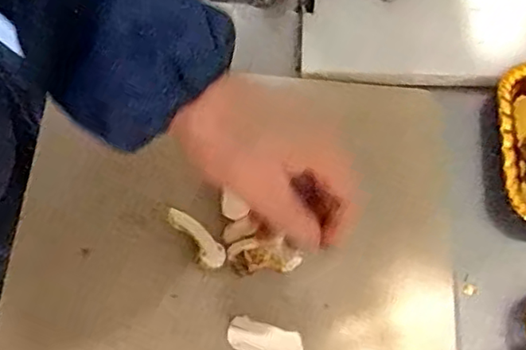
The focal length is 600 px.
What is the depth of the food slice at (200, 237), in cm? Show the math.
Endpoints: (167, 210), (222, 266)
Actual span ≈ 5.1 cm
Span in the image = √((222 - 167)² + (266 - 210)²) = 78 px
Distance from the camera = focal length · actual span / span in the image = 600 · 5.1 / 78 = 39.2 cm
